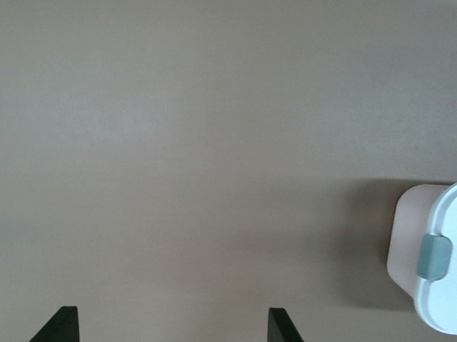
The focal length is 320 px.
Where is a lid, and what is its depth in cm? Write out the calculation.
Position in the image: (435, 297)
Opposite edges: (435, 201), (435, 329)
Size in pixels = 329 − 201 = 128 px
Actual size ≈ 19.6 cm
Depth = focal length × actual size / size in pixels = 320 × 19.6 / 128 = 49.0 cm
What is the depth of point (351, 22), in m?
0.557
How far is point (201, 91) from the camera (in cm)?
58.6
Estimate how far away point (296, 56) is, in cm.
56.9
